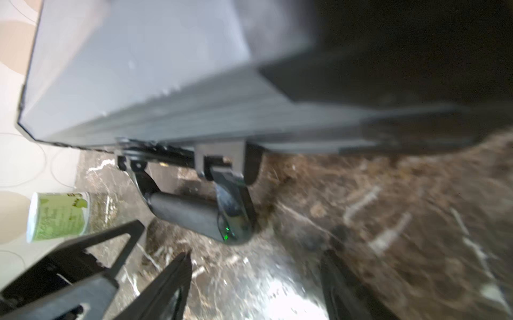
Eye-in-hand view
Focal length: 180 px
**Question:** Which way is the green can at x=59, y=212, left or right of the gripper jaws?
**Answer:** left

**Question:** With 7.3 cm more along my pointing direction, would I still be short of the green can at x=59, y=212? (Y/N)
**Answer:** Y

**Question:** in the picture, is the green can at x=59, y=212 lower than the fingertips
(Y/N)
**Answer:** N

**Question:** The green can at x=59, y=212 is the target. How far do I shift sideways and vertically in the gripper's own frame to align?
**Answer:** left 32.6 cm, then down 11.9 cm

